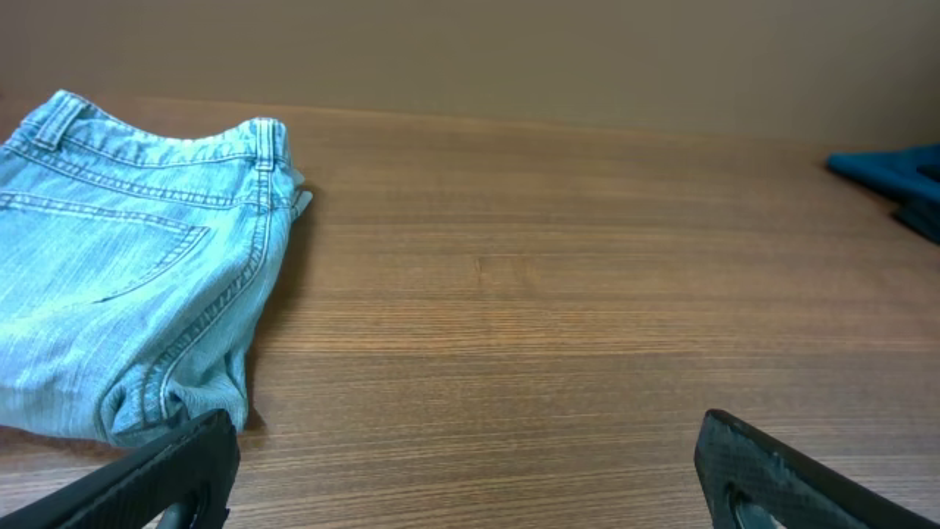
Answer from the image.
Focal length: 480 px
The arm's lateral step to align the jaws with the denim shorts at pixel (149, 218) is 22.0 centimeters to the left.
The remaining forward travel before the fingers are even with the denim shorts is 23.4 centimeters.
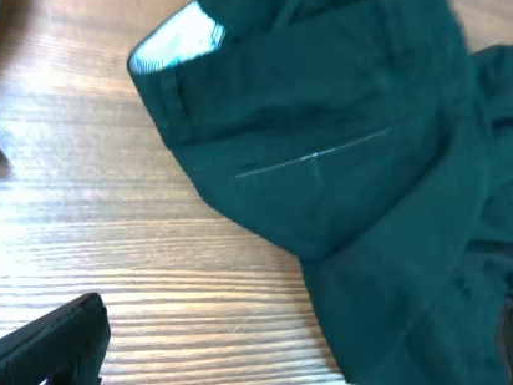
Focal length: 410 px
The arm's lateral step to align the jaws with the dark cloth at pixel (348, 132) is 3.3 centimeters to the right.
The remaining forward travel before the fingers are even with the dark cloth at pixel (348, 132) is 22.4 centimeters.
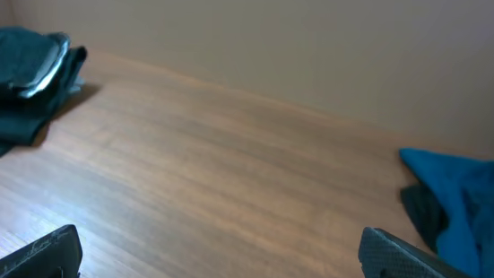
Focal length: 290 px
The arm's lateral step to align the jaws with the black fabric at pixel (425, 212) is 26.9 centimeters to the right.
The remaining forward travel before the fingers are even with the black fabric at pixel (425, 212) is 24.3 centimeters.
